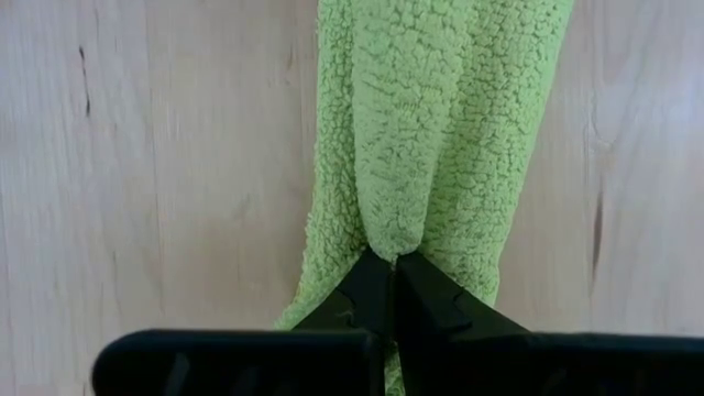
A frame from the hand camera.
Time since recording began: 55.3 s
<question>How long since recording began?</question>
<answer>55.3 s</answer>
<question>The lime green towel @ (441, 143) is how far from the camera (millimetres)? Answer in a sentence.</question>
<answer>The distance between the camera and the lime green towel @ (441, 143) comes out to 94 mm.</answer>
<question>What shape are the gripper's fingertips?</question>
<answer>Tapered, narrowing toward the tips</answer>
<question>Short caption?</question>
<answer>Gripper pinching a green towel</answer>
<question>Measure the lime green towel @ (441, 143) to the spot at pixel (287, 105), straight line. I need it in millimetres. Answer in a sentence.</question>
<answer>The real-world distance between the lime green towel @ (441, 143) and the spot at pixel (287, 105) is approximately 44 mm.</answer>
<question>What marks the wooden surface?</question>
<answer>It has faint wood grain with a few dark streaks.</answer>
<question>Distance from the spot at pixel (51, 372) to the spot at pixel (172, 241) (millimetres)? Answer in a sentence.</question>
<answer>The actual distance between the spot at pixel (172, 241) and the spot at pixel (51, 372) is close to 52 mm.</answer>
